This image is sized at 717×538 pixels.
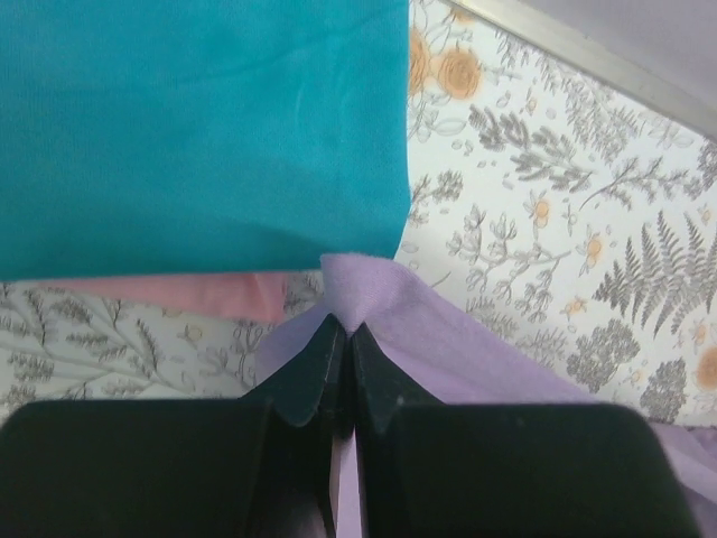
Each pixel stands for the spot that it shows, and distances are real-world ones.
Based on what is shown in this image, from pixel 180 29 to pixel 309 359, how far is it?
0.454 ft

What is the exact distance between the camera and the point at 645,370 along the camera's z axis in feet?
1.166

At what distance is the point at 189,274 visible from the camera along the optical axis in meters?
0.185

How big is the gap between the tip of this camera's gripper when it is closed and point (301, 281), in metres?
0.097

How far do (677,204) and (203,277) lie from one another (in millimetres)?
355

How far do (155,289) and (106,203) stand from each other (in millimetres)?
49

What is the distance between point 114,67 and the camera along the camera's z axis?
161 mm

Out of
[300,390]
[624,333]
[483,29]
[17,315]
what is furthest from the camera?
[624,333]

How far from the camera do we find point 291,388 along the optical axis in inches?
3.33

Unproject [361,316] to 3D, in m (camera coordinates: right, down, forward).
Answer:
(0.004, 0.015, 0.148)

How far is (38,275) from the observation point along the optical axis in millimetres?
169

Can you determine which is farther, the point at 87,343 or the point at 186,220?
the point at 87,343

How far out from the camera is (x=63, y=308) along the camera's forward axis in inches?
7.99

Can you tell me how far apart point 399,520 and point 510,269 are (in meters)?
0.278

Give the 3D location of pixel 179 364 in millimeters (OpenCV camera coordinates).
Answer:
(-87, 47, 225)

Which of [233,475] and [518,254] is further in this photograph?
[518,254]

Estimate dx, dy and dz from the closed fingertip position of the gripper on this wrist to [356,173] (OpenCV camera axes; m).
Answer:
(0.004, -0.060, 0.038)

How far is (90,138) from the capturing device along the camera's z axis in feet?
0.529

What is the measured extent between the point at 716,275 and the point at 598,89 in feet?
0.673

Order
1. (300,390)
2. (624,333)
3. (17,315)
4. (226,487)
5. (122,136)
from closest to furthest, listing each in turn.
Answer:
(226,487), (300,390), (122,136), (17,315), (624,333)

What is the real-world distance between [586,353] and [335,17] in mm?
290

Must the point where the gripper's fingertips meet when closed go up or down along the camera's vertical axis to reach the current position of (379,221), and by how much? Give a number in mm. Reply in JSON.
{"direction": "up", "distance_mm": 41}

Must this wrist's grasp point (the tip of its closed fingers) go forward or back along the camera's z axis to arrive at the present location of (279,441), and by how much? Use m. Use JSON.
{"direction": "back", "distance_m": 0.110}

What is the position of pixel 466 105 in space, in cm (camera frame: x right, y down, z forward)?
(7.0, -10.0, 26.1)

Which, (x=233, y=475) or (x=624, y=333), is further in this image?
(x=624, y=333)

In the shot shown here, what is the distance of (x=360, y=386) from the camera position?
0.088 metres

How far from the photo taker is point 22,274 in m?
0.167
